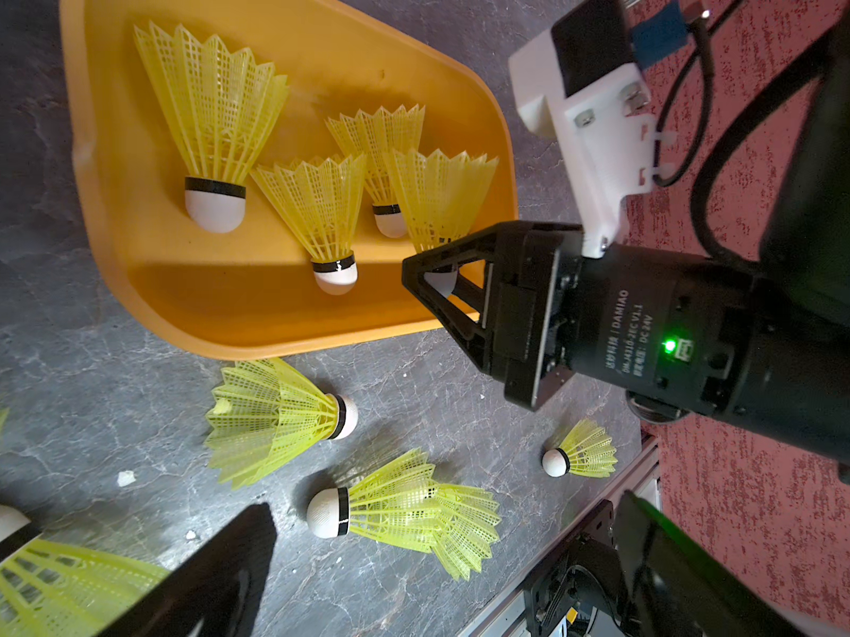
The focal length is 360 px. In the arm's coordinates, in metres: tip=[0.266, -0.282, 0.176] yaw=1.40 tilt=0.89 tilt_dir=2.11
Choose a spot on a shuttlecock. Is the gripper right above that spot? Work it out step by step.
Shuttlecock: at (222, 96)
Going straight down, the gripper lands at: (290, 436)
Gap right in the image ~ -0.035 m
Gap up in the image ~ 0.147 m
Image right, in the arm's axes = (cos(yaw), sin(yaw)) = (cos(1.40), sin(1.40)) = (0.170, 0.985)
Image up, in the arm's axes = (-sin(yaw), cos(yaw)) = (-0.985, 0.170)
Move = gap right * image right + gap up * image up = -0.035 * (0.170, 0.985) + 0.147 * (-0.985, 0.170) = (-0.151, -0.009) m
Goal = tip + move = (0.266, -0.282) + (-0.151, -0.009) = (0.115, -0.291) m
Distance to move = sqrt((-0.151)**2 + (-0.009)**2) = 0.151 m
Lined up (within 0.02 m)? 0.151 >= 0.02, so no
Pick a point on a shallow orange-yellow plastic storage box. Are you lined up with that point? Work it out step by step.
Shallow orange-yellow plastic storage box: at (225, 295)
Going straight down, the gripper lands at: (290, 436)
Gap right in the image ~ -0.021 m
Gap up in the image ~ 0.068 m
Image right, in the arm's axes = (cos(yaw), sin(yaw)) = (cos(1.40), sin(1.40)) = (0.170, 0.985)
Image up, in the arm's axes = (-sin(yaw), cos(yaw)) = (-0.985, 0.170)
Move = gap right * image right + gap up * image up = -0.021 * (0.170, 0.985) + 0.068 * (-0.985, 0.170) = (-0.071, -0.009) m
Goal = tip + move = (0.266, -0.282) + (-0.071, -0.009) = (0.195, -0.291) m
Distance to move = sqrt((-0.071)**2 + (-0.009)**2) = 0.072 m
Lined up (within 0.02 m)? 0.072 >= 0.02, so no
